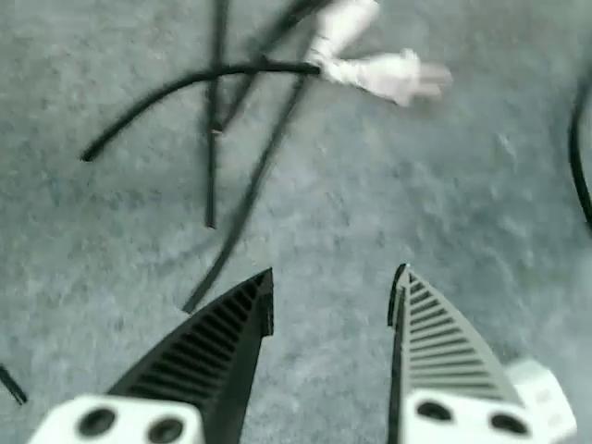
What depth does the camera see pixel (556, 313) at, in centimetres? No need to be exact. Roughly 20 centimetres.
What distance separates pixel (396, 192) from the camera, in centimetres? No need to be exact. Roughly 20 centimetres.
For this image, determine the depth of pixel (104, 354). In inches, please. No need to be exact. Roughly 8 inches.
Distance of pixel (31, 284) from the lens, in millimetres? Roughly 204 millimetres.
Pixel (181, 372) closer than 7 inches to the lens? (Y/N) Y.
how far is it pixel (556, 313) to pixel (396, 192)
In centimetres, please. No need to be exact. Roughly 9 centimetres.
